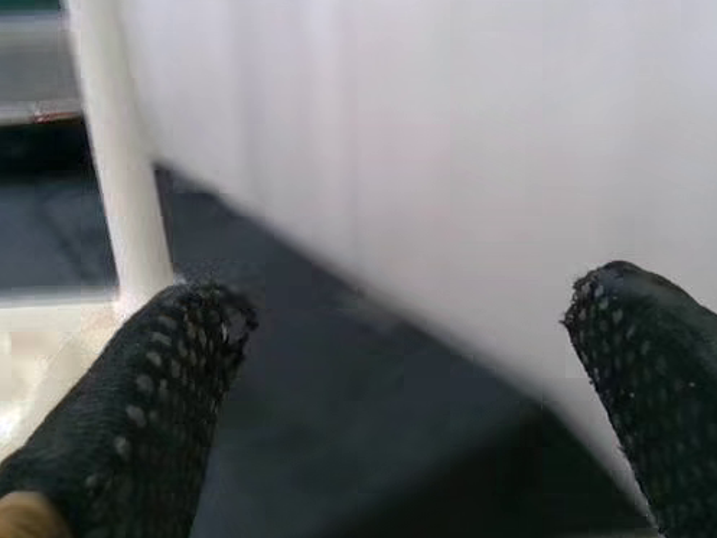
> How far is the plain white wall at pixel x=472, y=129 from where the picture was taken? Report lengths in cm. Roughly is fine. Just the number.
41
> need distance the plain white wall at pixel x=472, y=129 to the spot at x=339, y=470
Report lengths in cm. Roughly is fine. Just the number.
25
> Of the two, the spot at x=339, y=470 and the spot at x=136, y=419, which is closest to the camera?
spot at x=136, y=419
